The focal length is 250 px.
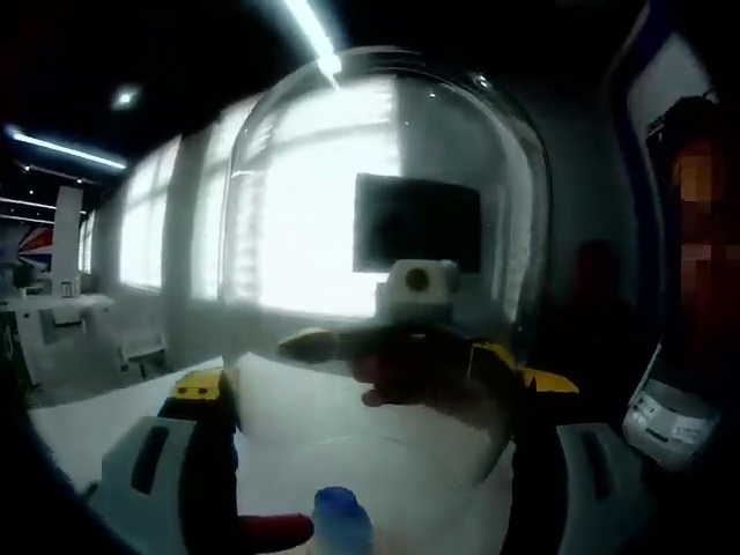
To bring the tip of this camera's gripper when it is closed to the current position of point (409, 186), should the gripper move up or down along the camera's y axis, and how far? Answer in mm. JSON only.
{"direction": "up", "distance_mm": 393}

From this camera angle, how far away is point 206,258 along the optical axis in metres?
1.67

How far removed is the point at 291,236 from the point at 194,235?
110.5 centimetres

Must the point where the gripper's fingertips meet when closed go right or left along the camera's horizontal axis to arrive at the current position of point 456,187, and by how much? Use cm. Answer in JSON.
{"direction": "right", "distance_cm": 37.1}

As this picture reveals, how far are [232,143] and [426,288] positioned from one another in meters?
2.25

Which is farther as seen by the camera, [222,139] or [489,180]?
[222,139]

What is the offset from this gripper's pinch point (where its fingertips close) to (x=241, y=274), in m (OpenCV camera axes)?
(-0.977, -0.006, 1.451)

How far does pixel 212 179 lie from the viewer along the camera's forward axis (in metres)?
1.71

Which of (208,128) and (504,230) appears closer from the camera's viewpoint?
(504,230)

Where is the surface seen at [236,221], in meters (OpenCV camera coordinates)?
(-1.061, -0.356, 1.610)

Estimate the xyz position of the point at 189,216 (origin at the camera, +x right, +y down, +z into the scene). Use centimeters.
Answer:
(-176.4, -48.5, 176.3)

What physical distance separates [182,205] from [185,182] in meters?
0.26

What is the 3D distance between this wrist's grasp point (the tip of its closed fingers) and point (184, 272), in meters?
2.38

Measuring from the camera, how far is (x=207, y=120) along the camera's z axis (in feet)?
6.00

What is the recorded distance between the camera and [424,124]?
131.5 cm

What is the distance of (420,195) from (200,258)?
183.4 cm

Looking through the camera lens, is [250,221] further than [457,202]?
Yes

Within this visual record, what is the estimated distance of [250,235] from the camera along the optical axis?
5.158 ft

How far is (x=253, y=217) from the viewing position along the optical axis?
1.57m

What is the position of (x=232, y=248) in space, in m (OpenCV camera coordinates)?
(-1.078, -0.153, 1.605)

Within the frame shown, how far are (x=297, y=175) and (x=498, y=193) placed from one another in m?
1.27

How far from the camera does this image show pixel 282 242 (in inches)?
59.36

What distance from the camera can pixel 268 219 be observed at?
1542 millimetres

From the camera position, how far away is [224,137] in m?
1.73

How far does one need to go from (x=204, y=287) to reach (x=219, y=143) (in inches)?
52.61
